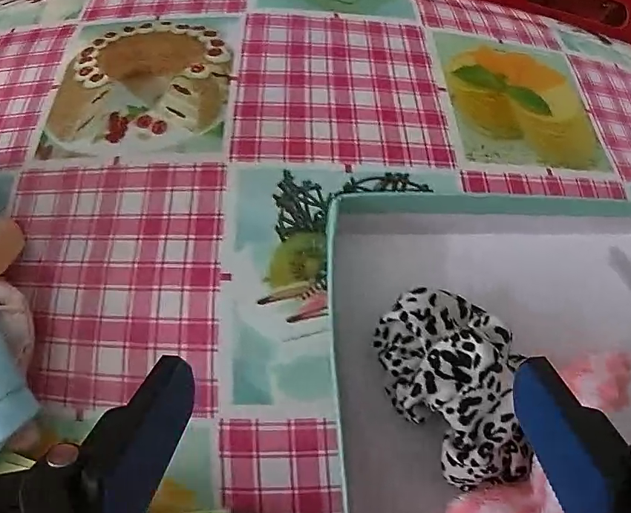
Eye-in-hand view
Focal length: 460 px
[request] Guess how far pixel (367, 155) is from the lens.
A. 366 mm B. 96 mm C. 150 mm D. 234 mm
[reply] D. 234 mm
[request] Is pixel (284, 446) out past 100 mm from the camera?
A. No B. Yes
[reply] B. Yes
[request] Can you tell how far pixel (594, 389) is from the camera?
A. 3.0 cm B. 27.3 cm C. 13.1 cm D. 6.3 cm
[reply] C. 13.1 cm
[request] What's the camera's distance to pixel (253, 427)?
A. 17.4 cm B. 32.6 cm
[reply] A. 17.4 cm
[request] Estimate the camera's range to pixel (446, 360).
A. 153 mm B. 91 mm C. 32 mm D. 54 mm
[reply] A. 153 mm
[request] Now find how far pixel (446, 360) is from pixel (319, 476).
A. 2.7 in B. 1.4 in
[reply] A. 2.7 in
